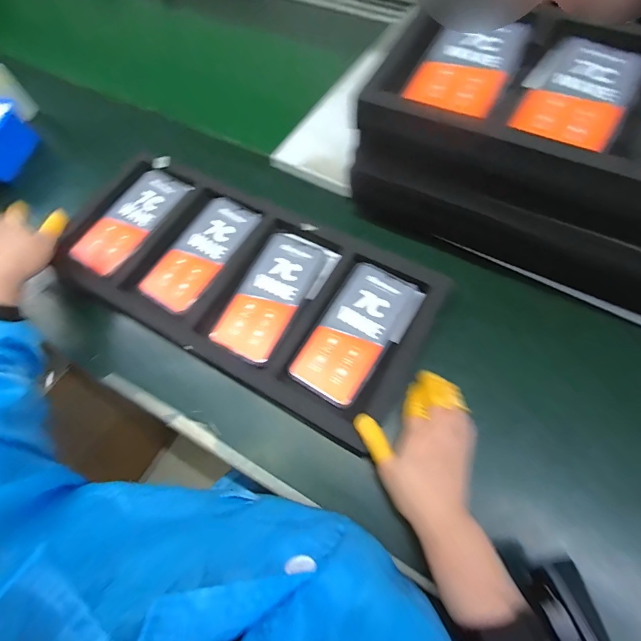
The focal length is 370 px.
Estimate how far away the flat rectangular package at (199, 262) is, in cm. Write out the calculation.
Opposite edges: (241, 206), (157, 303)
Physical span ≈ 16.6 cm
Apparent span = sqrt((241 - 157)^2 + (303 - 206)^2) = 128 px
Distance from the camera = focal length * physical span / apparent span = 370 * 16.6 / 128 = 48.0 cm
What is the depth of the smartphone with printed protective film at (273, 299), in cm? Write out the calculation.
Opposite edges: (310, 241), (234, 354)
Physical span ≈ 16.4 cm
Apparent span = sqrt((310 - 234)^2 + (354 - 241)^2) = 136 px
Distance from the camera = focal length * physical span / apparent span = 370 * 16.4 / 136 = 44.6 cm
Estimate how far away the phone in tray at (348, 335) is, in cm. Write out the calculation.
Opposite edges: (396, 276), (317, 394)
Physical span ≈ 16.0 cm
Apparent span = sqrt((396 - 317)^2 + (394 - 276)^2) = 142 px
Distance from the camera = focal length * physical span / apparent span = 370 * 16.0 / 142 = 41.7 cm
